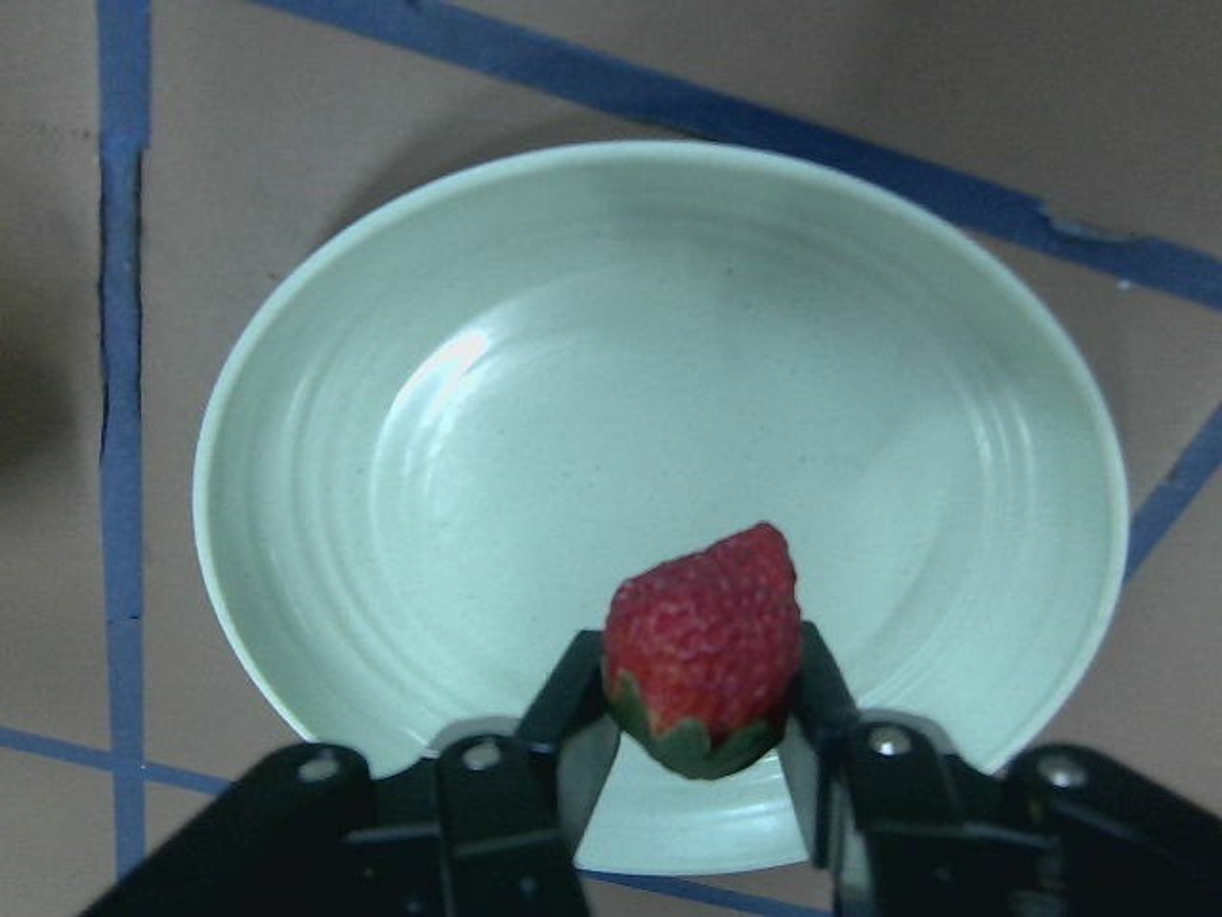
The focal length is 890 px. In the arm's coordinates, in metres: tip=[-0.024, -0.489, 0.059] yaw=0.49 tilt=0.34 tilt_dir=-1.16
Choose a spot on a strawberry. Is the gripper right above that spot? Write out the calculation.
Strawberry: at (701, 635)
Where the gripper would land: (686, 502)
Error right in the picture ≈ 0.001 m
Error up in the picture ≈ 0.028 m, ignoring height (the point only appears below the landing spot because of the viewpoint)
Picture right, in the arm's axes = (cos(yaw), sin(yaw)) = (cos(0.49), sin(0.49)) = (0.882, 0.471)
Picture up, in the arm's axes = (-sin(yaw), cos(yaw)) = (-0.471, 0.882)
Move = error right × picture right + error up × picture up = 0.001 × (0.882, 0.471) + 0.028 × (-0.471, 0.882) = (-0.012, 0.025) m
Target = tip + move = (-0.024, -0.489) + (-0.012, 0.025) = (-0.036, -0.464) m
Distance to move = √((-0.012)² + 0.025²) = 0.028 m
Lined up (within 0.02 m)? 0.028 ≥ 0.02, so no
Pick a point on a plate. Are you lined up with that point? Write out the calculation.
Plate: at (569, 363)
Where the gripper would land: (686, 502)
Error right in the picture ≈ -0.024 m
Error up in the picture ≈ 0.036 m
Picture right, in the arm's axes = (cos(yaw), sin(yaw)) = (cos(0.49), sin(0.49)) = (0.882, 0.471)
Picture up, in the arm's axes = (-sin(yaw), cos(yaw)) = (-0.471, 0.882)
Move = error right × picture right + error up × picture up = -0.024 × (0.882, 0.471) + 0.036 × (-0.471, 0.882) = (-0.038, 0.020) m
Target = tip + move = (-0.024, -0.489) + (-0.038, 0.020) = (-0.062, -0.469) m
Distance to move = √((-0.038)² + 0.020²) = 0.043 m
Lined up (within 0.02 m)? 0.043 ≥ 0.02, so no
